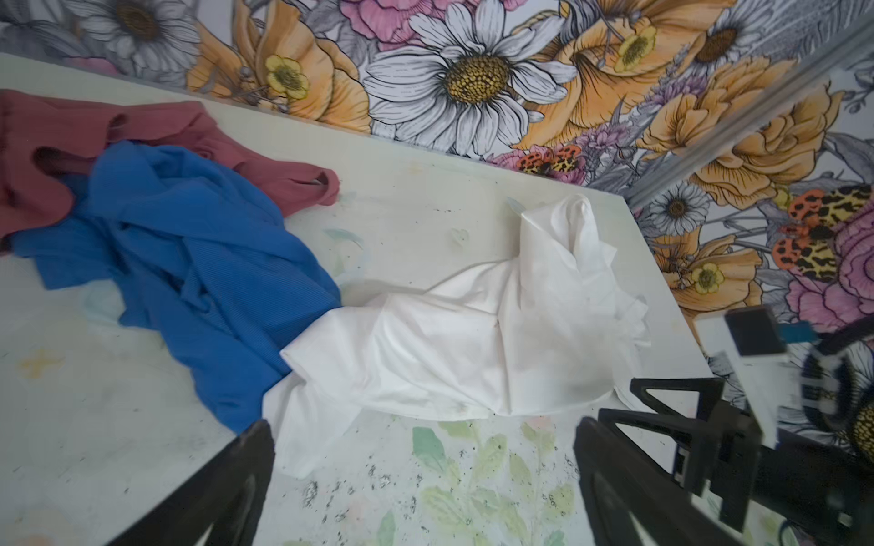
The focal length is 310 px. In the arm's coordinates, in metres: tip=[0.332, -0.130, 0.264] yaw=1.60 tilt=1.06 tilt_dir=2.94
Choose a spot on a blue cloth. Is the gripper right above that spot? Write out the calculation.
Blue cloth: pixel (171, 226)
Where the gripper would land: (325, 457)
Offset right in the picture ≈ -0.162 m
Offset up in the picture ≈ 0.160 m
Picture right, in the arm's axes = (cos(yaw), sin(yaw)) = (cos(1.60), sin(1.60)) = (-0.029, 1.000)
Picture up, in the arm's axes = (-sin(yaw), cos(yaw)) = (-1.000, -0.029)
Move = offset right · picture right + offset up · picture up = -0.162 · (-0.029, 1.000) + 0.160 · (-1.000, -0.029) = (-0.155, -0.167) m
Target = tip + move = (0.332, -0.130) + (-0.155, -0.167) = (0.177, -0.297) m
Distance to move = √((-0.155)² + (-0.167)²) = 0.228 m
Lined up (within 0.02 m)? 0.228 ≥ 0.02, so no
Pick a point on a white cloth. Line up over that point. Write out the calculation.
White cloth: pixel (517, 340)
Where the gripper would land: (325, 457)
Offset right in the picture ≈ 0.230 m
Offset up in the picture ≈ 0.127 m
Picture right, in the arm's axes = (cos(yaw), sin(yaw)) = (cos(1.60), sin(1.60)) = (-0.029, 1.000)
Picture up, in the arm's axes = (-sin(yaw), cos(yaw)) = (-1.000, -0.029)
Move = offset right · picture right + offset up · picture up = 0.230 · (-0.029, 1.000) + 0.127 · (-1.000, -0.029) = (-0.134, 0.226) m
Target = tip + move = (0.332, -0.130) + (-0.134, 0.226) = (0.198, 0.096) m
Distance to move = √((-0.134)² + 0.226²) = 0.263 m
Lined up already (within 0.02 m)? 0.263 ≥ 0.02, so no
